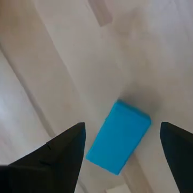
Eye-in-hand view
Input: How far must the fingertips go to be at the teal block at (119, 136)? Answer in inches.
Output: 1.5 in.
